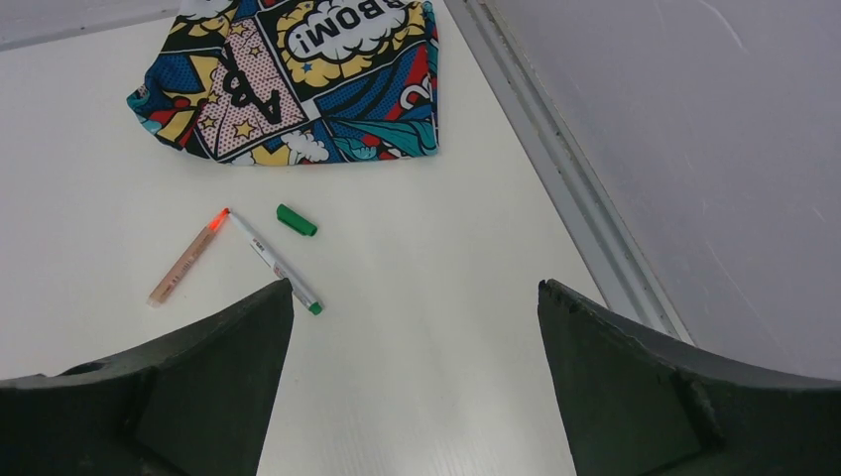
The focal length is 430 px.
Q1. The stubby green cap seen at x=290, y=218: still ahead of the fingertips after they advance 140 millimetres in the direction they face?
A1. Yes.

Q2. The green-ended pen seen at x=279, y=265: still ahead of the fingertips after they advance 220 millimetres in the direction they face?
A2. No.

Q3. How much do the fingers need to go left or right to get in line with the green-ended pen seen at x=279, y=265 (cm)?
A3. 12.2 centimetres to the left.

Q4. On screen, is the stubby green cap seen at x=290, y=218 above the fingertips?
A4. Yes.

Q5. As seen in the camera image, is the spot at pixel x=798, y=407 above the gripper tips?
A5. No.

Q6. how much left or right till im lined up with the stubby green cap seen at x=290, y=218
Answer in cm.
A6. 11.7 centimetres to the left.

